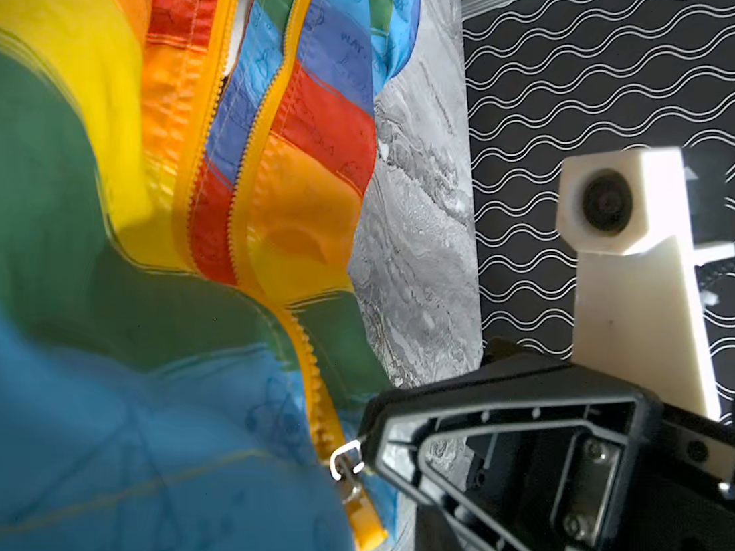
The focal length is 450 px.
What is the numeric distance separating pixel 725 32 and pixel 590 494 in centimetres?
69.0

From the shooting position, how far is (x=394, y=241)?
428mm

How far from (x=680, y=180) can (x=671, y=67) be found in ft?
1.981

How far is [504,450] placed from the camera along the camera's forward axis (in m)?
0.148

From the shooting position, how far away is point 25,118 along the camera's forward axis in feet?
0.338

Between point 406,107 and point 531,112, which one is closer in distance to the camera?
point 406,107

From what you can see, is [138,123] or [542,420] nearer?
[542,420]

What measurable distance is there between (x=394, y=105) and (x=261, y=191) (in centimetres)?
27.3

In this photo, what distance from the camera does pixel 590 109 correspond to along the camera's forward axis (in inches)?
25.52

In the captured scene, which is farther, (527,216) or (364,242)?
(527,216)

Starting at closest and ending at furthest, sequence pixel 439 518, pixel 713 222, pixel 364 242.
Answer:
1. pixel 439 518
2. pixel 713 222
3. pixel 364 242

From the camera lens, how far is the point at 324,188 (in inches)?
10.19

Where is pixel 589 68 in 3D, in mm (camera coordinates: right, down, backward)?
(324, -284, -653)

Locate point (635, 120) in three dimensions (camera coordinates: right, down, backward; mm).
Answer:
(370, -200, -617)

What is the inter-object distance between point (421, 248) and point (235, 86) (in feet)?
1.012

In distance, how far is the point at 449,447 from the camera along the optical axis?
132 mm

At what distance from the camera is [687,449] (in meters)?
0.134

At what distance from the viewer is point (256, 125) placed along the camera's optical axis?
0.223 m

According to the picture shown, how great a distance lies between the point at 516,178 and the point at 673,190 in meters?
0.581

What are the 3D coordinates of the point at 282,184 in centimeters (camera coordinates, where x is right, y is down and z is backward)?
(-4.5, -4.5, -23.4)

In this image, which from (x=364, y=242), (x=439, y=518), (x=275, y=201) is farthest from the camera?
(x=364, y=242)

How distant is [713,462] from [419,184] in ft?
1.311

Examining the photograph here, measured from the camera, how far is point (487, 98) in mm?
729
